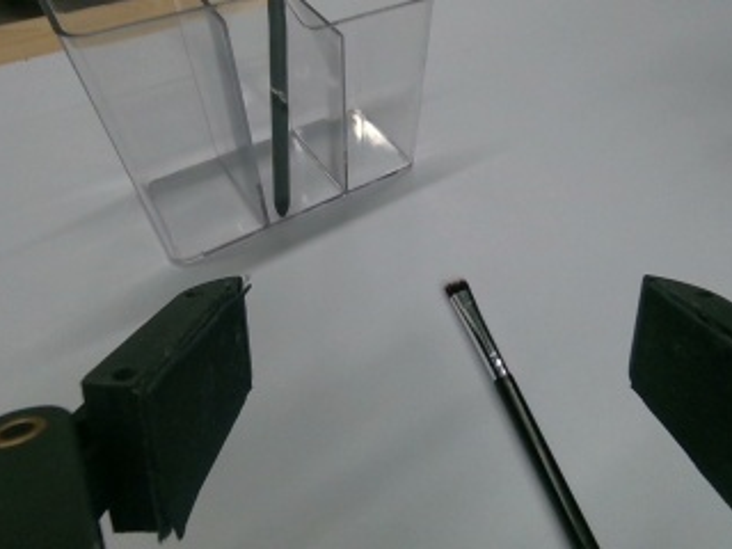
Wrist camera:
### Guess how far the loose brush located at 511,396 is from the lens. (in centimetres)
17.9 centimetres

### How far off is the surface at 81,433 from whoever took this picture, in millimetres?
65 millimetres

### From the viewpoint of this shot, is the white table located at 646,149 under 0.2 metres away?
no

